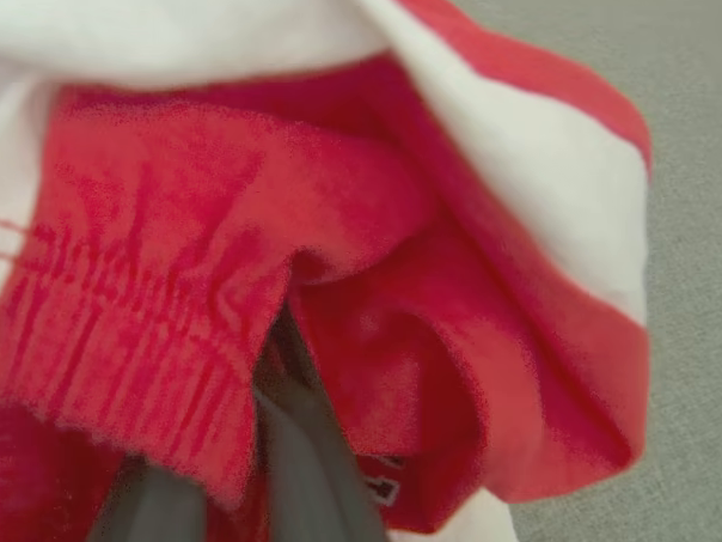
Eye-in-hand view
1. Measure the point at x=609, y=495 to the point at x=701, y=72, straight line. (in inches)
My estimate is 10.3 in.
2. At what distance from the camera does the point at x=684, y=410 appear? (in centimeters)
About 25.1 cm from the camera.
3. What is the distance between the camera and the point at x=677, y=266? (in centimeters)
Looks like 28.9 cm.
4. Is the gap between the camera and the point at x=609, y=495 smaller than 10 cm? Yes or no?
No.
